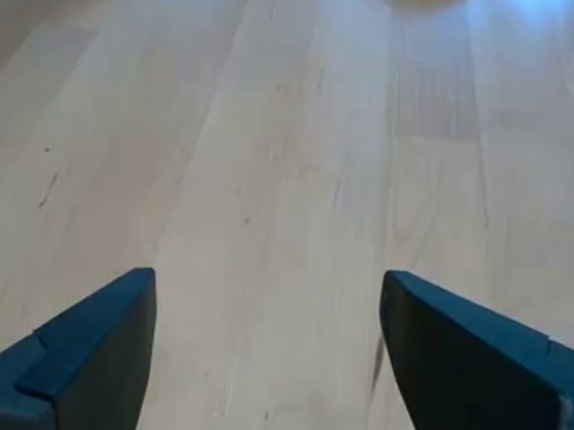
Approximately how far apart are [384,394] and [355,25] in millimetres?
237

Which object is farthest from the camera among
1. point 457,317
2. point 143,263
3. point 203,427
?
point 143,263

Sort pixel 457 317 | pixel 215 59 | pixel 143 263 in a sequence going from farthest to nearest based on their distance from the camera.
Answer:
1. pixel 215 59
2. pixel 143 263
3. pixel 457 317

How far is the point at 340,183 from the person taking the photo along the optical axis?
0.892 feet

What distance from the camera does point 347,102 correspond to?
308mm

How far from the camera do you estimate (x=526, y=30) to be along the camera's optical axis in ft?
1.168

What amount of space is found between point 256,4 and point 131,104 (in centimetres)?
12.5

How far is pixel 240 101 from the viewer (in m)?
0.306

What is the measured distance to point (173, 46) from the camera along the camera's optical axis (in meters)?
0.337

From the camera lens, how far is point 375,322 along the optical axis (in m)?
0.227

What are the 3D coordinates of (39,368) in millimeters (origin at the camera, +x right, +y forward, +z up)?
(-30, 63, -19)

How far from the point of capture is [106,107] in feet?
0.981

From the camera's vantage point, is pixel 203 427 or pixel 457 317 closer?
pixel 457 317

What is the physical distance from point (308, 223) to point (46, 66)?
0.198 meters

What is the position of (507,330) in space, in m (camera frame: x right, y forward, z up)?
(0.030, 0.082, -0.016)

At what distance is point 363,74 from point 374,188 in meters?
0.088

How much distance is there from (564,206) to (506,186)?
0.026 meters

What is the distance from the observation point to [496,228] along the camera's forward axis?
260mm

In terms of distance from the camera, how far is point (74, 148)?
0.912ft

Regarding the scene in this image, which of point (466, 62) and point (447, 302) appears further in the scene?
point (466, 62)

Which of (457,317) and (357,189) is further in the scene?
(357,189)

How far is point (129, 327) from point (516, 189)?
23.3cm

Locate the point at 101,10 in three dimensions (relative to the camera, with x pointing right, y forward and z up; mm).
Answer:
(-129, 360, 143)
